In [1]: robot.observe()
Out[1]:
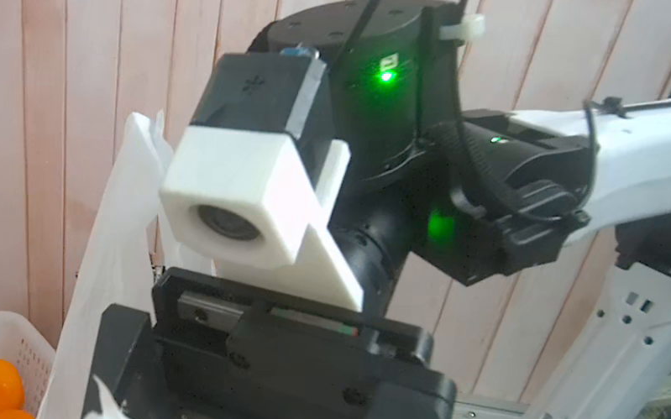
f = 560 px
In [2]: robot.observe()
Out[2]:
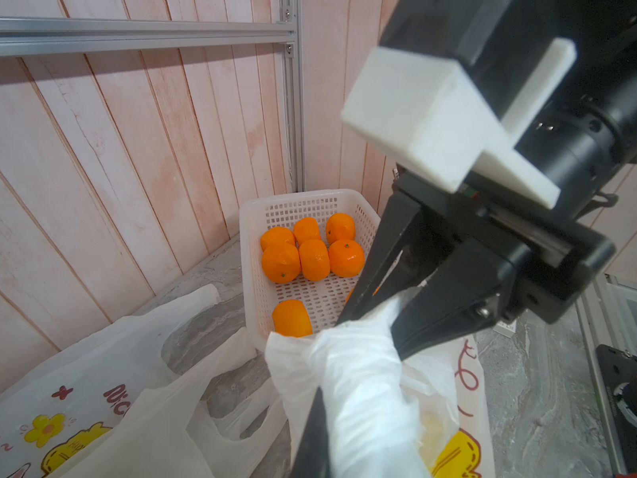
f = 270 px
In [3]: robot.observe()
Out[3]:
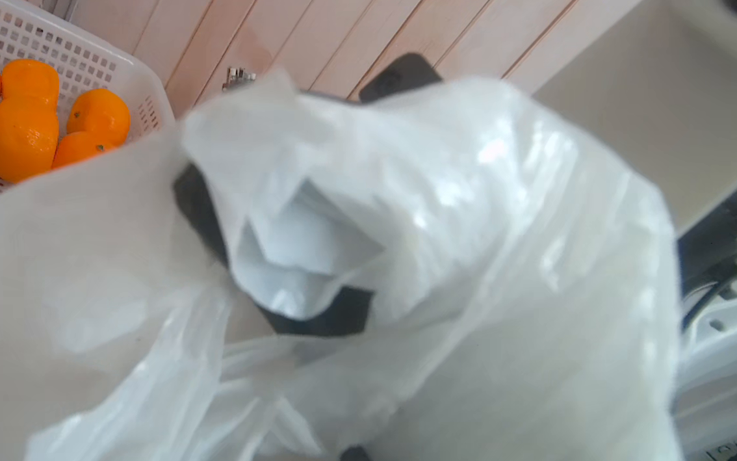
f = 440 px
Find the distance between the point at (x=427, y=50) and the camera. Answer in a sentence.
From where the picture was taken, the point at (x=427, y=50) is about 59.6 cm away.
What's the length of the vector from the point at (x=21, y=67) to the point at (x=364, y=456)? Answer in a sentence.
The point at (x=21, y=67) and the point at (x=364, y=456) sit about 47.8 cm from each other.
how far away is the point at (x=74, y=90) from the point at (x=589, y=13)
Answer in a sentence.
A straight line from the point at (x=589, y=13) to the point at (x=74, y=90) would be 61.1 cm long.
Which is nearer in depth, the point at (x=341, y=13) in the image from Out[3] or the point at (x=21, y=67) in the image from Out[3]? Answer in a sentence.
Of the point at (x=341, y=13) in the image from Out[3] and the point at (x=21, y=67) in the image from Out[3], nearest the camera position is the point at (x=21, y=67) in the image from Out[3].
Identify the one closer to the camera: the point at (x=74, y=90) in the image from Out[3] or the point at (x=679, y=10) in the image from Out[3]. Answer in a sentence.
Of the point at (x=74, y=90) in the image from Out[3] and the point at (x=679, y=10) in the image from Out[3], the camera is closer to the point at (x=679, y=10) in the image from Out[3].
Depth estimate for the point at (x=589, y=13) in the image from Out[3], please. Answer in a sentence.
The camera is separated from the point at (x=589, y=13) in the image from Out[3] by 58.2 cm.
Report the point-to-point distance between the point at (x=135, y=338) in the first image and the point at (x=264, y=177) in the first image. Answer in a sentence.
Measured in 3D, the distance from the point at (x=135, y=338) in the first image to the point at (x=264, y=177) in the first image is 8.4 cm.
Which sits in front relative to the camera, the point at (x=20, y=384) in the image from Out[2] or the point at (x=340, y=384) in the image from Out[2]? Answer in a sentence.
Between the point at (x=340, y=384) in the image from Out[2] and the point at (x=20, y=384) in the image from Out[2], the nearer to the camera turns out to be the point at (x=340, y=384) in the image from Out[2].
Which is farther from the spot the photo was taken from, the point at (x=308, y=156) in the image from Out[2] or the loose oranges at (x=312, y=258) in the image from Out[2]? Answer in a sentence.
Ranking the point at (x=308, y=156) in the image from Out[2] and the loose oranges at (x=312, y=258) in the image from Out[2] by depth, the farther comes out as the point at (x=308, y=156) in the image from Out[2].
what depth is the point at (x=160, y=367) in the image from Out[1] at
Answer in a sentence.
Measured from the camera, the point at (x=160, y=367) in the image from Out[1] is 19.7 cm away.
